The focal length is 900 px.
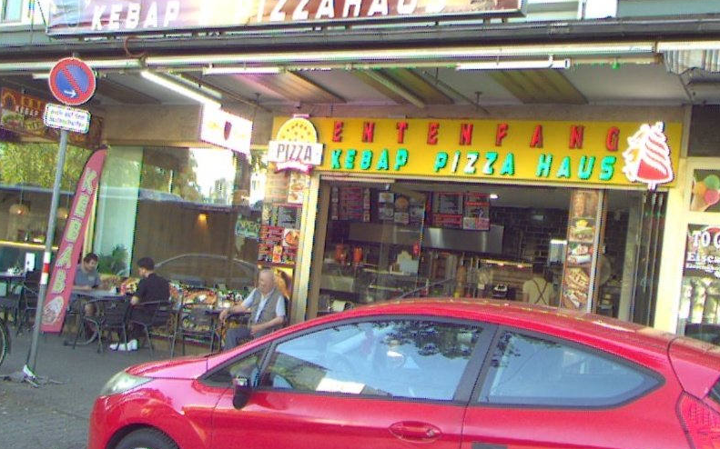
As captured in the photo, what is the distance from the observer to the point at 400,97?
422 inches

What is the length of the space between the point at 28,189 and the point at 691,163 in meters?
17.1

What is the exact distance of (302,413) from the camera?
4.37 m

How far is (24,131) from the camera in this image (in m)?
11.8

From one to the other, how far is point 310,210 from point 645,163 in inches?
161

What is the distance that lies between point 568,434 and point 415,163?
6.96 metres

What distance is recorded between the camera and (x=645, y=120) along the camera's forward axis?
9.51m

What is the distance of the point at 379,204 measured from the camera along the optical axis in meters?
14.6

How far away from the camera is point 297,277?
1132 cm

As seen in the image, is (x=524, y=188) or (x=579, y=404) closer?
(x=579, y=404)

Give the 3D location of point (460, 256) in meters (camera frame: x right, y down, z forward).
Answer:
(1.77, 0.57, 16.11)

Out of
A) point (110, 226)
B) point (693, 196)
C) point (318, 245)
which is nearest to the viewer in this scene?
point (693, 196)

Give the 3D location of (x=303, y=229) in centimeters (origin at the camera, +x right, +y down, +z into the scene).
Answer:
(-72, 7, 1134)

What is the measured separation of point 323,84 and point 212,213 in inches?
112

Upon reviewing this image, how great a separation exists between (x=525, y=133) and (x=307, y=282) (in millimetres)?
3202

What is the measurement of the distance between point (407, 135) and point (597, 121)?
2.20 metres

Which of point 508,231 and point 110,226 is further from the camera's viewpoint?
point 508,231

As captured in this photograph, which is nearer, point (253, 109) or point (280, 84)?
point (280, 84)

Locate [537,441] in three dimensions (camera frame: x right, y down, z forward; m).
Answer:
(0.77, 0.91, 3.88)

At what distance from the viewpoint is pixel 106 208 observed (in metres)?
13.2

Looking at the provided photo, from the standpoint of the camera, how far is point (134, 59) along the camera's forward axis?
395 inches

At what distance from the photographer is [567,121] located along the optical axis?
32.4ft

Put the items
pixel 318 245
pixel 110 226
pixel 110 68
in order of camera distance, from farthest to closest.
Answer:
pixel 110 226, pixel 318 245, pixel 110 68
